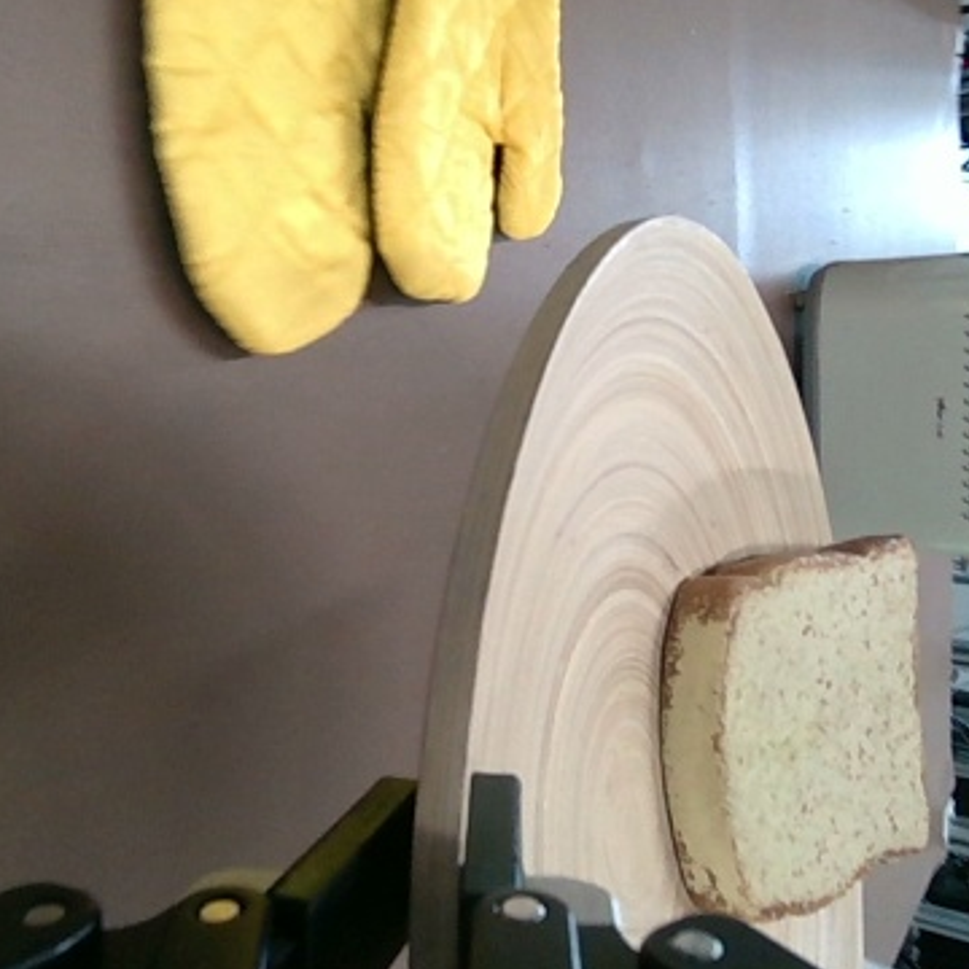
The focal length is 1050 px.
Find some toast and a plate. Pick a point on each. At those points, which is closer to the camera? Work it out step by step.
Toast: pixel (800, 728), depth ≈ 30.2 cm
Plate: pixel (625, 496), depth ≈ 24.8 cm
Comparison: 24.8 < 30.2
Closer to the camera: plate
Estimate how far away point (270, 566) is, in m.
0.403
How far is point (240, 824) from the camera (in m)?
0.397
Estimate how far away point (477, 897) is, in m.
0.124
